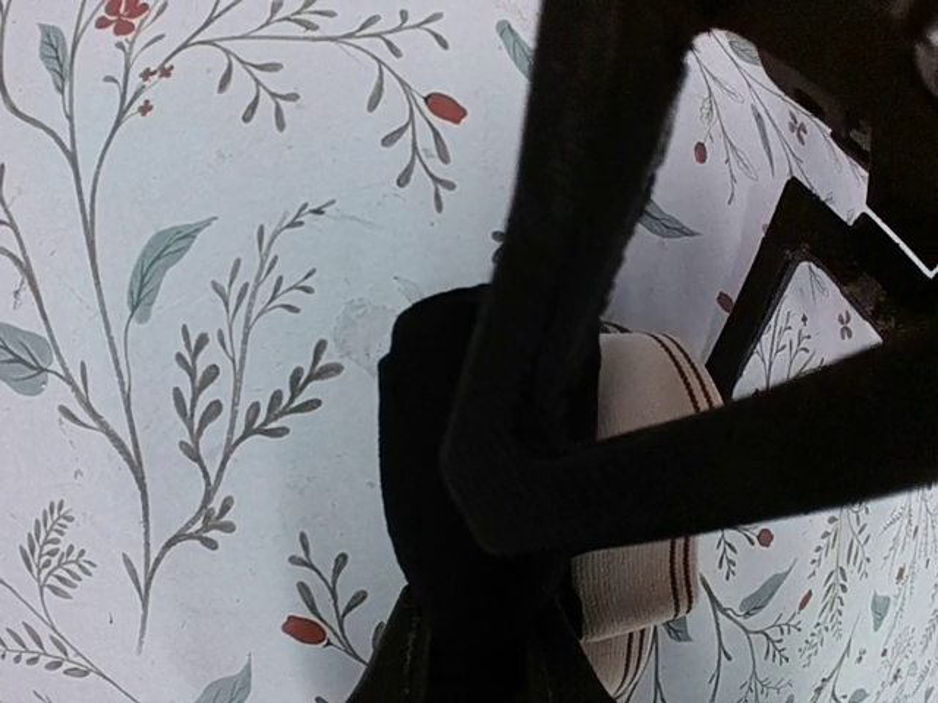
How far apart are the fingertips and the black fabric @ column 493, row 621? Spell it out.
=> two centimetres
